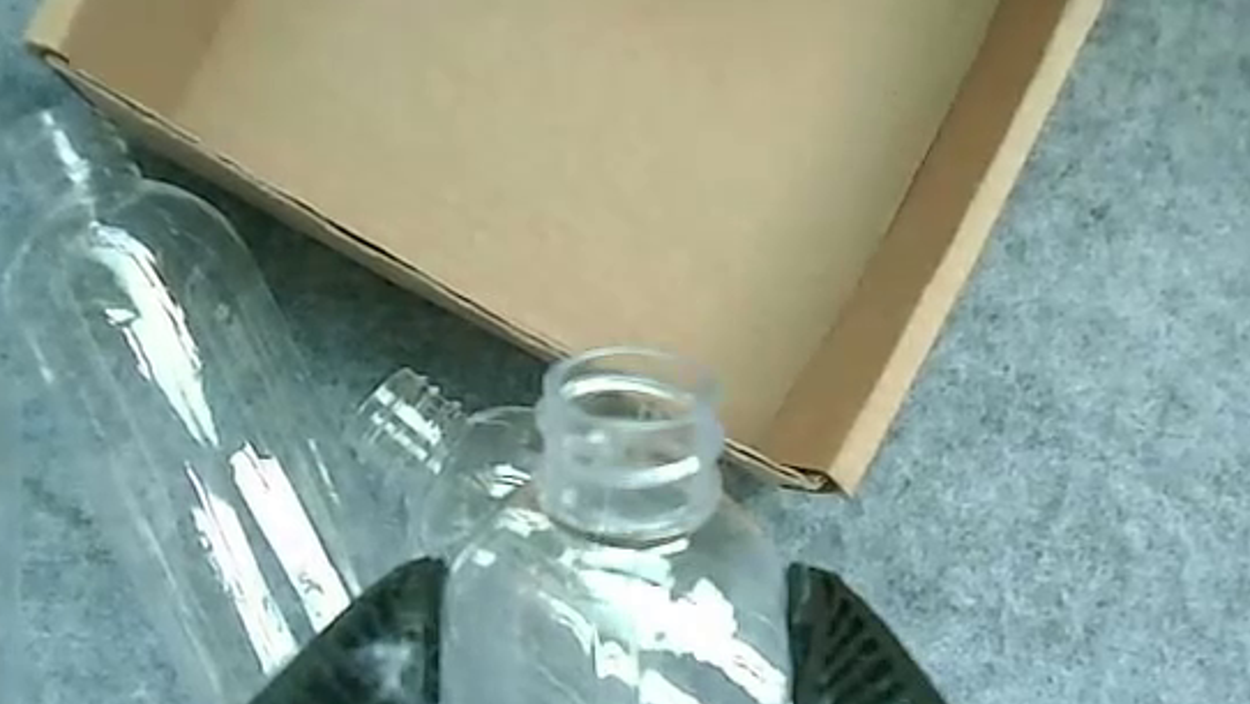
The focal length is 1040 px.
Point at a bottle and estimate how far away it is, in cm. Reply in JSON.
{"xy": [614, 702], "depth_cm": 11.6}
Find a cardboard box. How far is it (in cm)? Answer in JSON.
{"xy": [706, 102], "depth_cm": 21.8}
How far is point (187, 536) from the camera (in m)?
0.200
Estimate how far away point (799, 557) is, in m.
0.214
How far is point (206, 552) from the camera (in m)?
0.200
